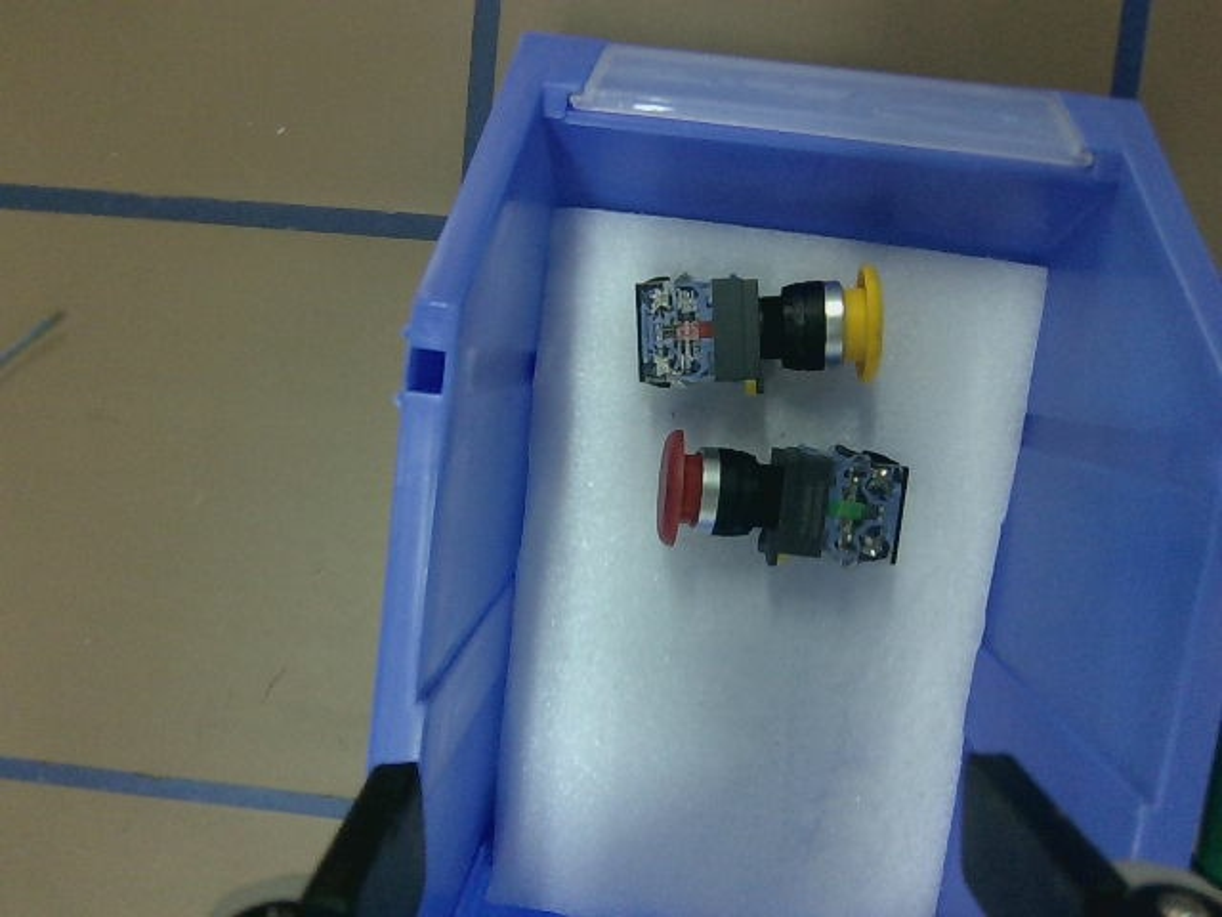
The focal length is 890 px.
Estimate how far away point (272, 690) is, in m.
0.368
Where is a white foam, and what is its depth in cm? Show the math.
Pixel: (732, 740)
Edge pixels: (521, 555), (982, 612)
Apparent size = √((982 - 521)² + (612 - 555)²) = 465 px
Real size ≈ 16.7 cm
Depth = focal length · real size / apparent size = 890 · 16.7 / 465 = 32.0 cm
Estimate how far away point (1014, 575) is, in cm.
30.2
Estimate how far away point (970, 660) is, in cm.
31.8
